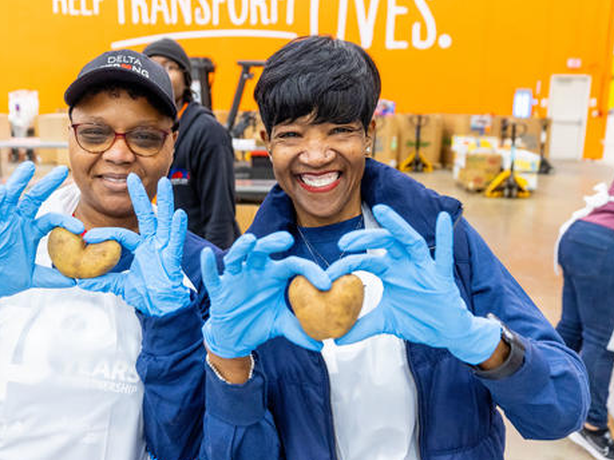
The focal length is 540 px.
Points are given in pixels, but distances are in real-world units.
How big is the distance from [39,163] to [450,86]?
7941 mm

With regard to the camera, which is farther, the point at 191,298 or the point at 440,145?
the point at 440,145

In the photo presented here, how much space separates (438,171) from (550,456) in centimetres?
849

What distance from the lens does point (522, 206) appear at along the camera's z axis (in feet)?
24.3

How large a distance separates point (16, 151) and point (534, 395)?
10032 millimetres

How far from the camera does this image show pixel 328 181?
96cm

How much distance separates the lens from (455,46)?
1085 centimetres

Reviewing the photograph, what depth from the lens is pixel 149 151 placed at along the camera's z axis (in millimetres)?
1015

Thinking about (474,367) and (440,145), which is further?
(440,145)

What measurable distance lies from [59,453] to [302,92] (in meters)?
0.77

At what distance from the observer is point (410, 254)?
80cm

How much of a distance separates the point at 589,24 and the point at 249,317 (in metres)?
12.4

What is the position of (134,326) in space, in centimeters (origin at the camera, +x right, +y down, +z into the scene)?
(-33, 18, 100)

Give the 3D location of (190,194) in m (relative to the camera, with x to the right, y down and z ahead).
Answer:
(-0.54, -0.17, 2.46)

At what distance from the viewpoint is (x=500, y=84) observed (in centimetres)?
1117

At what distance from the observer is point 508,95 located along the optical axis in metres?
11.2

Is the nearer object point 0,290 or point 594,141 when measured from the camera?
point 0,290

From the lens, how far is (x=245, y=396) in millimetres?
847

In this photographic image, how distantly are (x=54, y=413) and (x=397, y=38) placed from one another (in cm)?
1084

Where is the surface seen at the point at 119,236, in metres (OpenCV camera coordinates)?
(-0.32, 0.01, 0.89)

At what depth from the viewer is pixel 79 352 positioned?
3.13 ft
